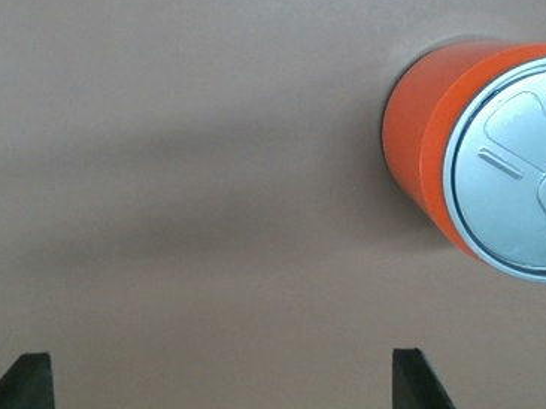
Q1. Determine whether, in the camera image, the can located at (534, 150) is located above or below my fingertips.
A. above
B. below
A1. A

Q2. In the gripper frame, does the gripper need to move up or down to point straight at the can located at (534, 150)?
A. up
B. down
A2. A

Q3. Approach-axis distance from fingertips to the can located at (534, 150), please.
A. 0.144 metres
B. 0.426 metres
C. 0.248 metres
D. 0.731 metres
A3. C

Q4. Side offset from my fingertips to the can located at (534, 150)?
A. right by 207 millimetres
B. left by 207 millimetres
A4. A

